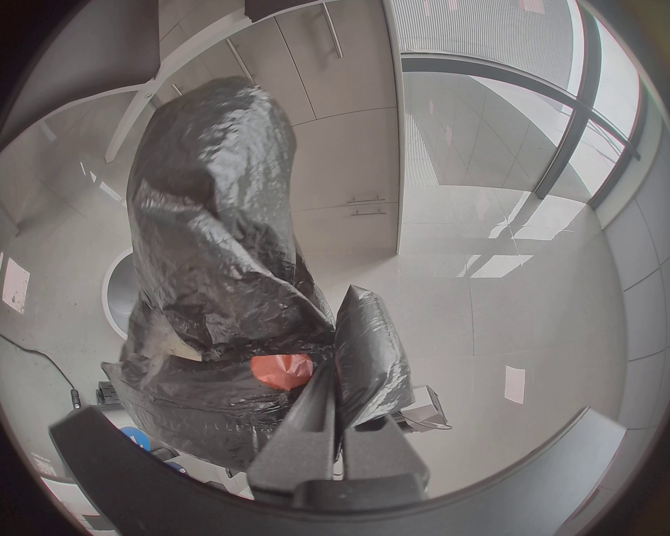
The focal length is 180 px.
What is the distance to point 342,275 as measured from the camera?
1072mm

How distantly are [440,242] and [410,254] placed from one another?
0.682 ft

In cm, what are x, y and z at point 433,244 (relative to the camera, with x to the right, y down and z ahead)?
(58.6, -14.2, 100.1)

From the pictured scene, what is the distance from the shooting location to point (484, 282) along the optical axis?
2.727 ft

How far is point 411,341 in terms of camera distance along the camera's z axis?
0.827m

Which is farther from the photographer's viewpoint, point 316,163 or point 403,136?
point 316,163

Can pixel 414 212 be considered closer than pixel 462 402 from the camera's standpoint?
No

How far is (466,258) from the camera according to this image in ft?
2.989

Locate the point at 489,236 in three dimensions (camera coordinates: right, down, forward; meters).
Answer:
(0.968, -0.201, 0.918)

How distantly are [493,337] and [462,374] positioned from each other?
10.12 inches

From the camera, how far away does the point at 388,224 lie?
2.681ft

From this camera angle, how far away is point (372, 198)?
2.234 ft

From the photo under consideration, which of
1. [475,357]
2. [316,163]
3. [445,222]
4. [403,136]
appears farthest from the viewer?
[445,222]

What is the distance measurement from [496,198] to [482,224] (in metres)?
0.324

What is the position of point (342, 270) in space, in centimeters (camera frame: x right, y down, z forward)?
(4.2, 1.1, 108.4)

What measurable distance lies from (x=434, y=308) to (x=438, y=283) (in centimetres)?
14.1

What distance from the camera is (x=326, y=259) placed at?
3.749 ft

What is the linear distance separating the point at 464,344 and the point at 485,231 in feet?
2.345

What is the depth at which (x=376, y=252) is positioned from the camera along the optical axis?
1074mm

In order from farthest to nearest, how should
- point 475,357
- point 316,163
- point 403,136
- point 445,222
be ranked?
point 445,222 > point 475,357 > point 316,163 > point 403,136

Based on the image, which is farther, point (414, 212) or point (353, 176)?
point (414, 212)

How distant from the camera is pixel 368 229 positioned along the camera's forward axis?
87.6 cm

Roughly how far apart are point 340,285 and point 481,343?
0.831 meters
